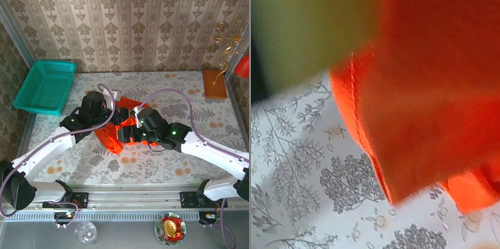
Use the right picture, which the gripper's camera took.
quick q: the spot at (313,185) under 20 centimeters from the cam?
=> Nope
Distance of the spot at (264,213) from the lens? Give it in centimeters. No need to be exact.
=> 40 centimeters
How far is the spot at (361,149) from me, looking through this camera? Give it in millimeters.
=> 358 millimeters
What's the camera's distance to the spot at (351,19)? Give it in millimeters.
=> 30 millimeters
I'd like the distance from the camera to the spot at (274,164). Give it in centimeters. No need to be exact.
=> 41 centimeters
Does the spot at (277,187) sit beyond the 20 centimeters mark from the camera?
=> Yep
